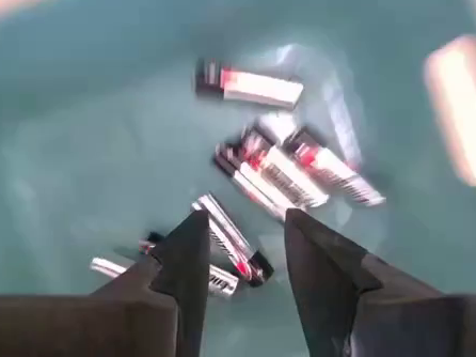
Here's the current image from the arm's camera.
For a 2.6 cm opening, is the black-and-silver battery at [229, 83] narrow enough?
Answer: yes
